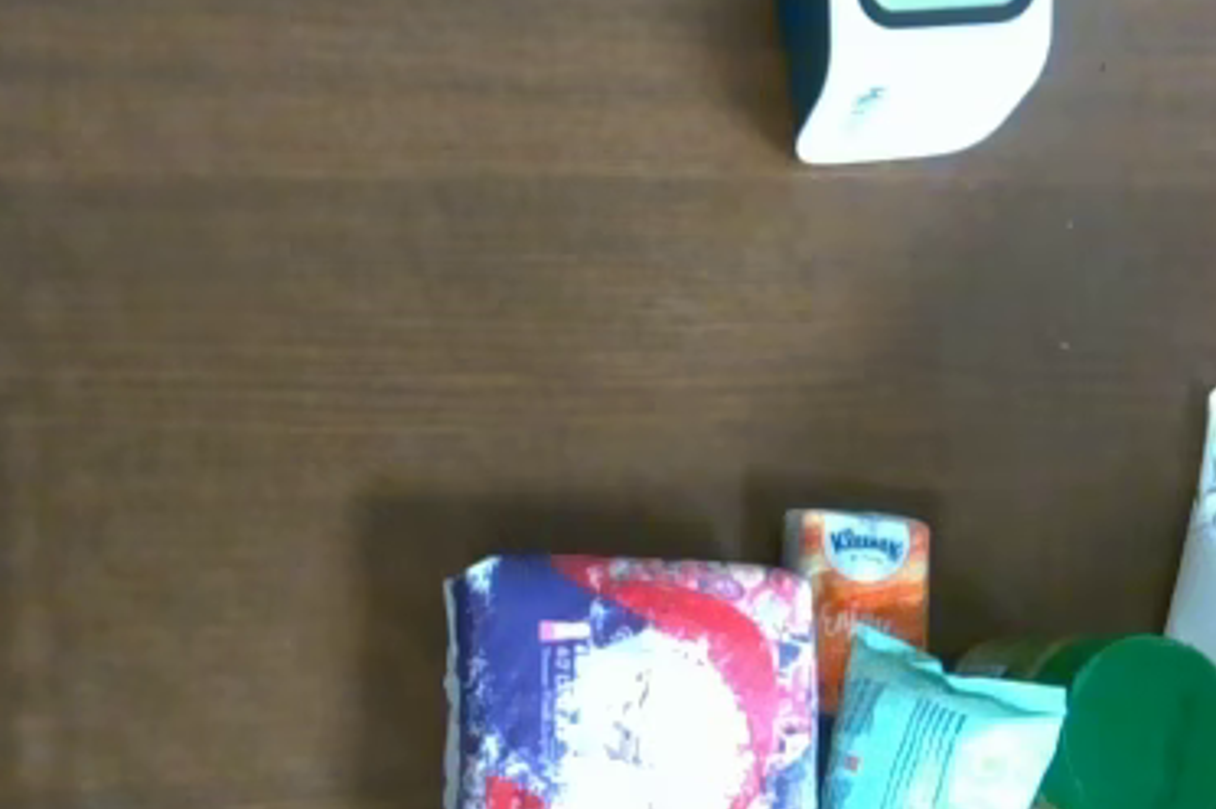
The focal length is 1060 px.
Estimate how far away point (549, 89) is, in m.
0.437
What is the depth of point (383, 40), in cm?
43.1
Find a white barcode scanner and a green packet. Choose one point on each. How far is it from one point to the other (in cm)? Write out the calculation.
White barcode scanner: pixel (914, 17), depth ~ 38.7 cm
Green packet: pixel (943, 738), depth ~ 34.8 cm
Difference in the image plane ~ 25.8 cm
Depth difference = 38.7 - 34.8 = 3.9 cm
Distance = sqrt(difference in the image plane**2 + depth difference**2) = sqrt(25.8**2 + 3.9**2) = 26.1 cm
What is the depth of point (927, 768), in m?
0.351
